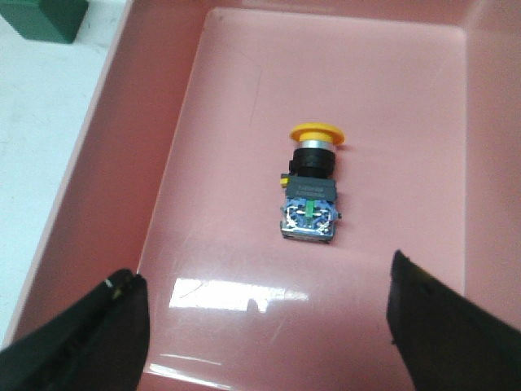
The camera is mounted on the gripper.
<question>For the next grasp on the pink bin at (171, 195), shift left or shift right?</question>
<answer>left</answer>
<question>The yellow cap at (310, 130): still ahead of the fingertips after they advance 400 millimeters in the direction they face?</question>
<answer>no</answer>
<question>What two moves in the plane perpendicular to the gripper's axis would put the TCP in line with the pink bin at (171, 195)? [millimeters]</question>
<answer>69 millimeters left, 42 millimeters down</answer>
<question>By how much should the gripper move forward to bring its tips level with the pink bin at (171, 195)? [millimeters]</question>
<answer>~181 millimeters</answer>
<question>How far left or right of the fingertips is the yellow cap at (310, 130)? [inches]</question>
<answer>1.2 inches right</answer>
